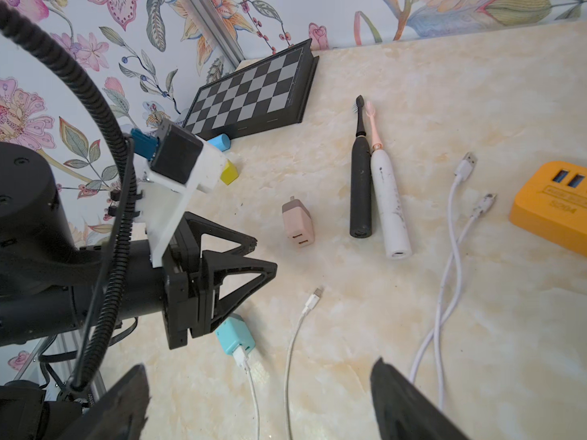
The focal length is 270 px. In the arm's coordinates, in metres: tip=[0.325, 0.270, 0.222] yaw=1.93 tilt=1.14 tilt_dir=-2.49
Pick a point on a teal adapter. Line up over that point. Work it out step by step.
Teal adapter: pixel (235, 340)
Going straight down, the gripper lands at: (383, 410)
Gap right in the image: about -0.144 m
Gap up in the image: about 0.067 m
Image right, in the arm's axes = (cos(yaw), sin(yaw)) = (cos(1.93), sin(1.93)) = (-0.352, 0.936)
Image up, in the arm's axes = (-sin(yaw), cos(yaw)) = (-0.936, -0.352)
Move = gap right * image right + gap up * image up = -0.144 * (-0.352, 0.936) + 0.067 * (-0.936, -0.352) = (-0.012, -0.158) m
Goal = tip + move = (0.325, 0.270) + (-0.012, -0.158) = (0.313, 0.112) m
Distance to move = sqrt((-0.012)^2 + (-0.158)^2) = 0.158 m
Lined up to begin with (within 0.02 m)? 0.158 >= 0.02, so no
